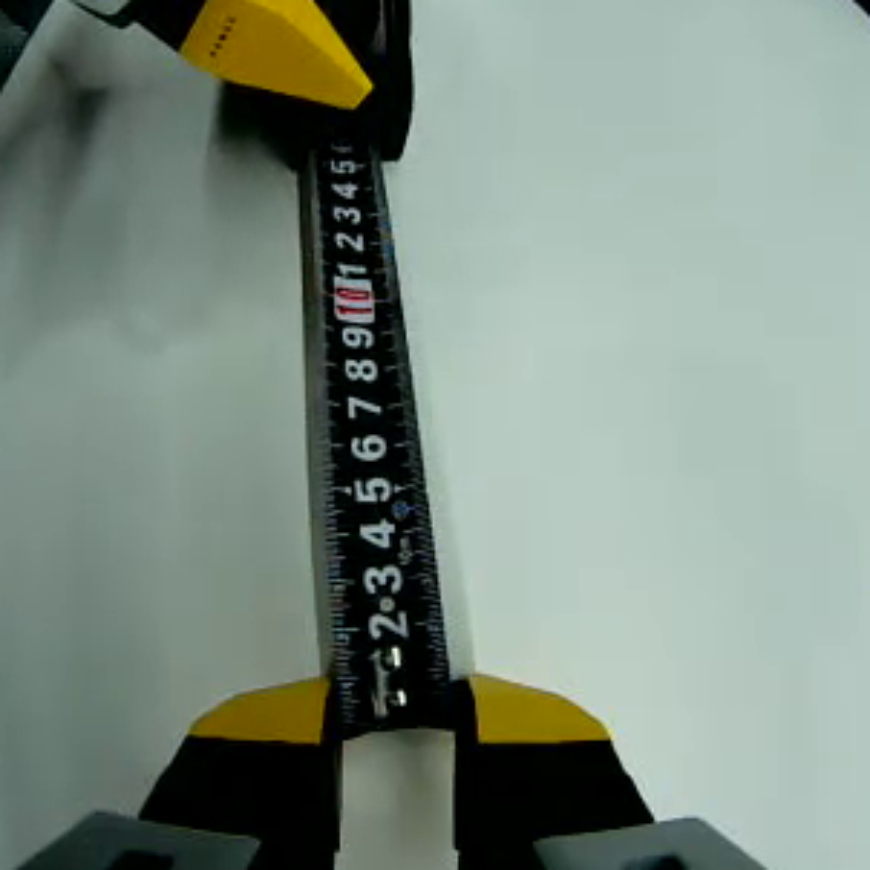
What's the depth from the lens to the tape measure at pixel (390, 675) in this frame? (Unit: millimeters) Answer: 106 millimeters
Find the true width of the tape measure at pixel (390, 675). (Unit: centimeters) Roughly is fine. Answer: 2 centimeters
